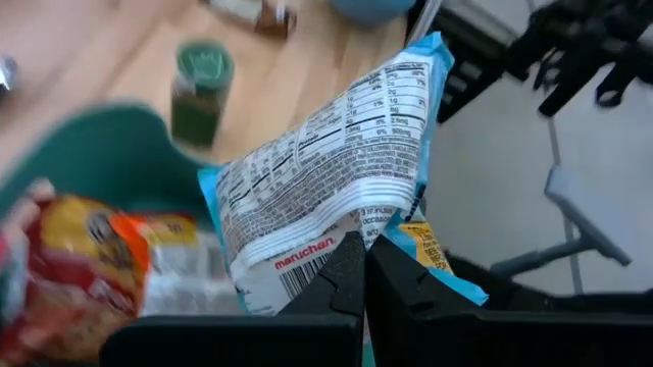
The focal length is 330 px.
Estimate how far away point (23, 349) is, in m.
0.17
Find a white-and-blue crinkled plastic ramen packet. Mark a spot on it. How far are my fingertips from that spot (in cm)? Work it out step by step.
Where the fingertips would meet: at (360, 244), depth ≈ 11.0 cm
White-and-blue crinkled plastic ramen packet: at (332, 167), depth ≈ 12.0 cm
Forward = object depth - fingertip depth = 12.0 - 11.0 = 1.0 cm
Right of the fingertips ≈ -0.9 cm
Down from the fingertips ≈ -2.6 cm
Total distance = √(forward² + right² + down²) = √(1.0² + (-0.9)² + (-2.6)²) = 2.9 cm
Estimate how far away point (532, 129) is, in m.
2.37
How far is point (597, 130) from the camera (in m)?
2.50
